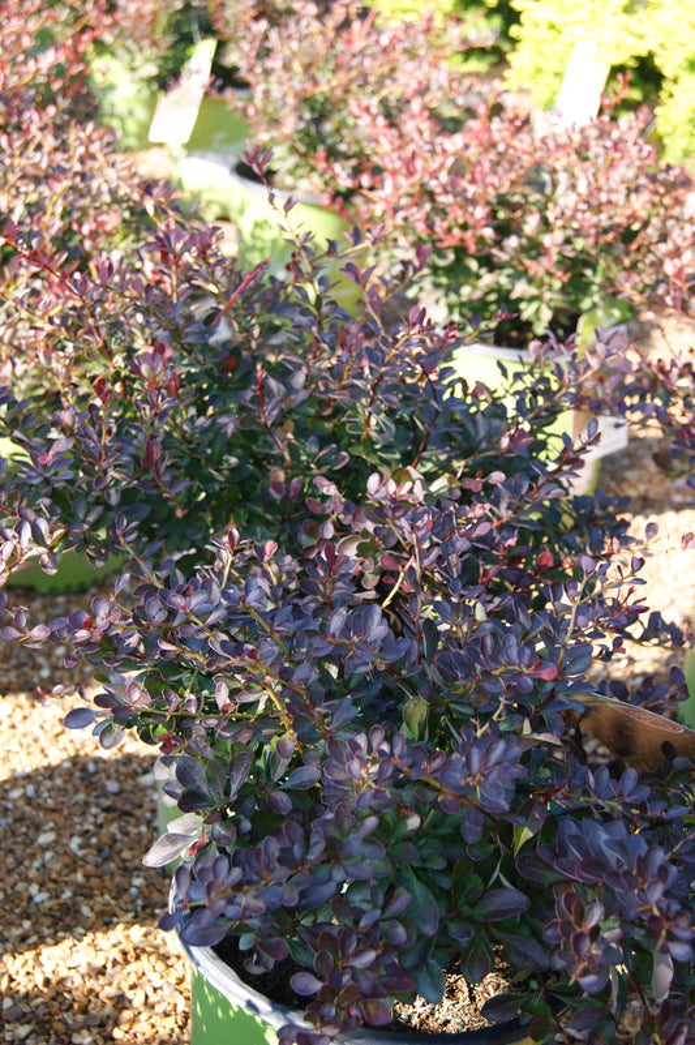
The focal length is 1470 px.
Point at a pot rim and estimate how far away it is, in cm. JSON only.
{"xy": [354, 1037], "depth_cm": 86.8}
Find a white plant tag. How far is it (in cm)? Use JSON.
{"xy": [183, 98], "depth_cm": 162.2}
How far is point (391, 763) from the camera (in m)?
0.851
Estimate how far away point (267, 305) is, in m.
1.139
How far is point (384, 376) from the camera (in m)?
1.041
